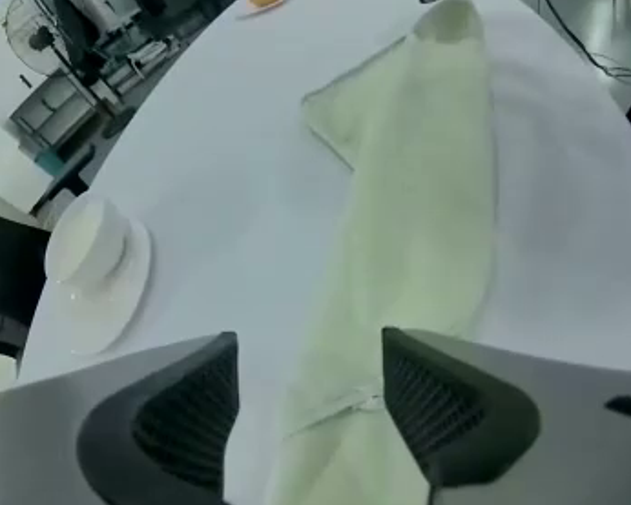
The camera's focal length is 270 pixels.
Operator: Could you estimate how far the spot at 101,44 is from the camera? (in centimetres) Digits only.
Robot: 187.0
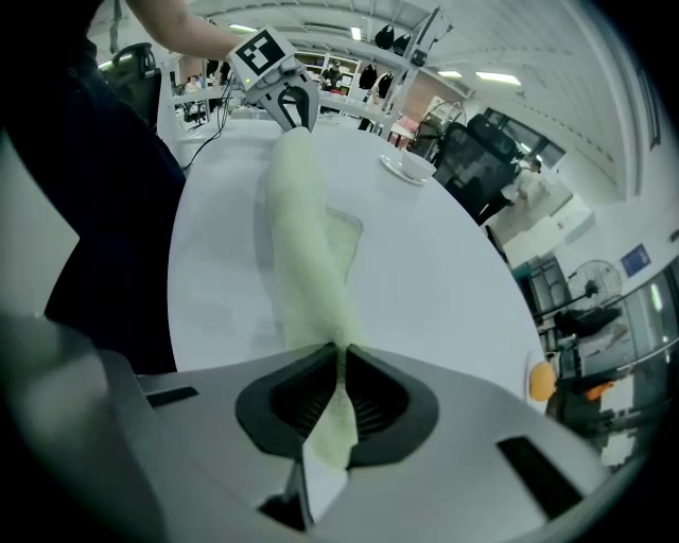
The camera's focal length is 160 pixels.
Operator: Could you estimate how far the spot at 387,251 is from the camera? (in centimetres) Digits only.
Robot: 23.4
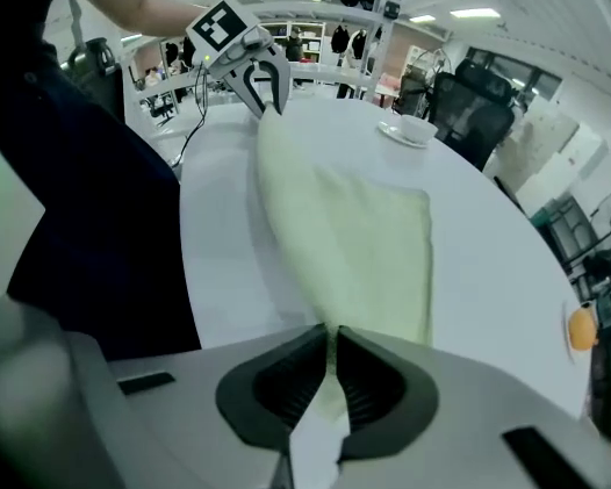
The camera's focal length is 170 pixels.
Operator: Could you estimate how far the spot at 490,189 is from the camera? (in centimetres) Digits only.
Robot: 28.6
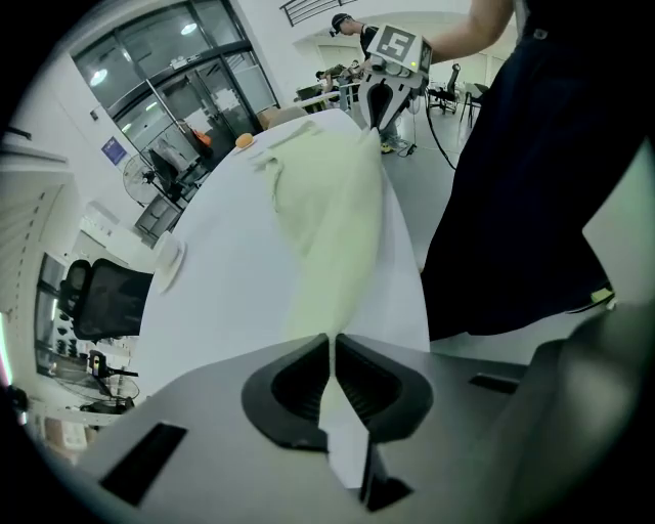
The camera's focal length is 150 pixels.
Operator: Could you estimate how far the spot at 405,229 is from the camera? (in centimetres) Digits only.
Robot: 17.7
